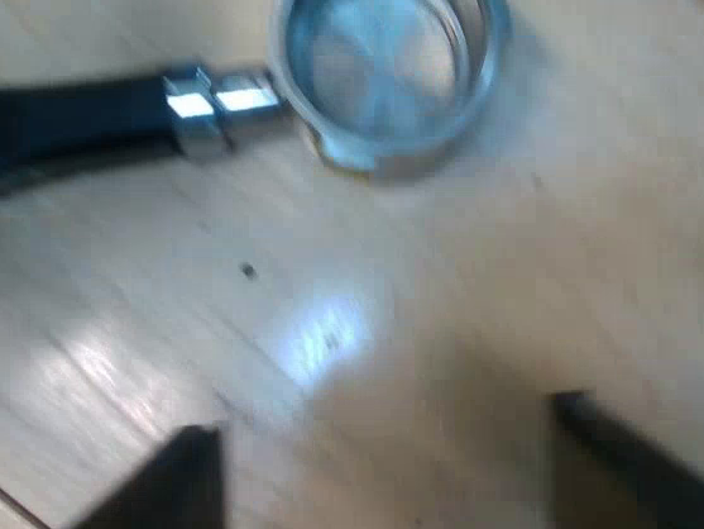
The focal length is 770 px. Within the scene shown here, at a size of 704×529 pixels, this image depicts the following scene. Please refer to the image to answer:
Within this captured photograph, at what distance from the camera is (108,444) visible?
0.239 m

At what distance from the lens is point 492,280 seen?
0.237 m

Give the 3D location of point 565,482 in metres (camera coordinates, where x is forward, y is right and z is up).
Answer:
(0.115, 0.032, -0.033)

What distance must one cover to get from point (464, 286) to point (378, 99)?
63 millimetres

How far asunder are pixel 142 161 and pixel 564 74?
0.131 meters

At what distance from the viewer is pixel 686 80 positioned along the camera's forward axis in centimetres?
23.7

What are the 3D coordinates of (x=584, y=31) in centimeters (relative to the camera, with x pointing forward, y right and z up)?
(23.8, 7.1, 7.1)

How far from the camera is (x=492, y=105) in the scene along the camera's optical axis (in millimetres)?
239

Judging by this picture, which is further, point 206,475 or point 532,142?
point 532,142

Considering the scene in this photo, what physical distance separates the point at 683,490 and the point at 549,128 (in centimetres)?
16.6

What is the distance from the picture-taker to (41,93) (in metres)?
0.217

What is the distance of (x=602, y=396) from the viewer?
0.769ft

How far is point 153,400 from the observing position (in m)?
0.239

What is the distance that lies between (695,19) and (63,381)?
22.2cm

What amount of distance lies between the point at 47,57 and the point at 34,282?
0.069m

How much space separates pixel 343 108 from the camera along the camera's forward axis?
24.0cm

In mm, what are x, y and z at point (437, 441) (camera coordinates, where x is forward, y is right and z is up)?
(236, 26, -54)

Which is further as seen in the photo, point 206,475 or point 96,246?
point 96,246

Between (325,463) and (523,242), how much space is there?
9.2 centimetres

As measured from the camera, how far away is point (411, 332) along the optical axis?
0.779ft
